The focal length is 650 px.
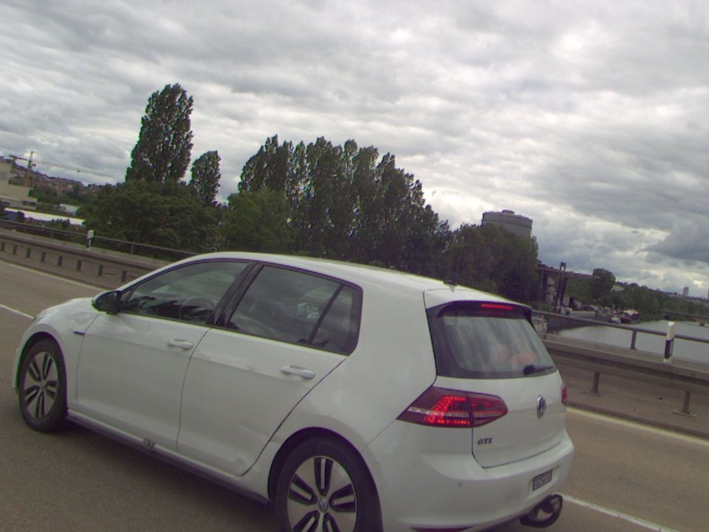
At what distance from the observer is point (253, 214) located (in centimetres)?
7229

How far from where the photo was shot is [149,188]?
63.2 metres

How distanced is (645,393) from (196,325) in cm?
824

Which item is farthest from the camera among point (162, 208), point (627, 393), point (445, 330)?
point (162, 208)

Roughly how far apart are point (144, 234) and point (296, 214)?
55.5ft

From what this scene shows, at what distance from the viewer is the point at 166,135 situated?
67332 mm

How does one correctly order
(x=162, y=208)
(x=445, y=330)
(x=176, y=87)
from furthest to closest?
(x=176, y=87) > (x=162, y=208) > (x=445, y=330)

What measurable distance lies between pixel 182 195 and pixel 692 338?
61.9 m

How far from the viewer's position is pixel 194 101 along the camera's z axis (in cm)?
6818

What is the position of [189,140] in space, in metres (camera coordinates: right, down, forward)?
(-16.61, -12.50, 69.87)

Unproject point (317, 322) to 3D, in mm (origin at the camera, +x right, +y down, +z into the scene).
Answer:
(-179, 279, 3430)

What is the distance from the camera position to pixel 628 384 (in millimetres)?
10040

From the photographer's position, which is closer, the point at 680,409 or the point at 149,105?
the point at 680,409

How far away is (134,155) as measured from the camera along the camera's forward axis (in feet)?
224

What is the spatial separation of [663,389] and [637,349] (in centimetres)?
71

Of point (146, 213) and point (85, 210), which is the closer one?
point (85, 210)

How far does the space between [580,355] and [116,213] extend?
193 ft

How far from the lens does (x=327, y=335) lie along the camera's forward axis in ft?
12.7

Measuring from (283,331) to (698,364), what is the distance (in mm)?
7787

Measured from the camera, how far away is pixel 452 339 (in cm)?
308

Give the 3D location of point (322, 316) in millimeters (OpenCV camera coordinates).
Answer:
(-154, 252, 3453)

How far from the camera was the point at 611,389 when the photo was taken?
10.1 m

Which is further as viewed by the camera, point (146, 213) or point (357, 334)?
point (146, 213)
